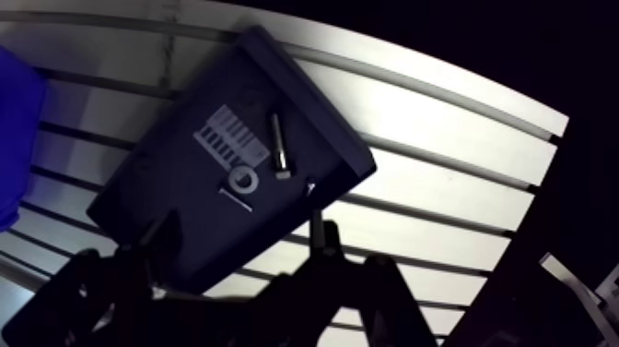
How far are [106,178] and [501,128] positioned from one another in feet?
1.114

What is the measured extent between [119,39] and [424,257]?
31.8 centimetres

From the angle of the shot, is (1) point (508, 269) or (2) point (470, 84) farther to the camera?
(1) point (508, 269)

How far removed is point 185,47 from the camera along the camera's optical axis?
0.230 metres

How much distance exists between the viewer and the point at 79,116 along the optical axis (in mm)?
254

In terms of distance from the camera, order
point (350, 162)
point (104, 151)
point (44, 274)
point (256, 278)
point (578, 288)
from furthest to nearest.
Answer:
point (578, 288) → point (44, 274) → point (256, 278) → point (104, 151) → point (350, 162)

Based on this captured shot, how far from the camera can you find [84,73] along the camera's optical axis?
9.31 inches

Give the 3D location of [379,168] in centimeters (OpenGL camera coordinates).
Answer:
(5.7, 1.1, -26.9)

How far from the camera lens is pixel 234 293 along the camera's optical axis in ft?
1.095

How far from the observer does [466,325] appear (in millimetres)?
1758

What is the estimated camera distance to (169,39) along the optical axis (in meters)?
0.227

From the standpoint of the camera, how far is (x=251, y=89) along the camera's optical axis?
23.8 centimetres

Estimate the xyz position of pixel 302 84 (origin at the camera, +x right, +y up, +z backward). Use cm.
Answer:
(-0.2, 6.1, -21.2)

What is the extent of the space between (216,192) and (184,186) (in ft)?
0.090

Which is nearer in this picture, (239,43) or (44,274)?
(239,43)

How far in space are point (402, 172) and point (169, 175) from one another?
0.184 meters

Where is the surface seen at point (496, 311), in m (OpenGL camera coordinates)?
(1.097, -0.736, -1.716)

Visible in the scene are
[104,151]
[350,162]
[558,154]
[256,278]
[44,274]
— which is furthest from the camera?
[558,154]

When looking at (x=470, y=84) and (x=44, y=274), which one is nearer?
(x=470, y=84)

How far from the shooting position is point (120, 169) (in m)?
0.243

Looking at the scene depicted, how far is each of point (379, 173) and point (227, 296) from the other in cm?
19.2

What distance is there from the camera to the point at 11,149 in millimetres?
224

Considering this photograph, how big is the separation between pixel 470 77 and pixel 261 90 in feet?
0.506
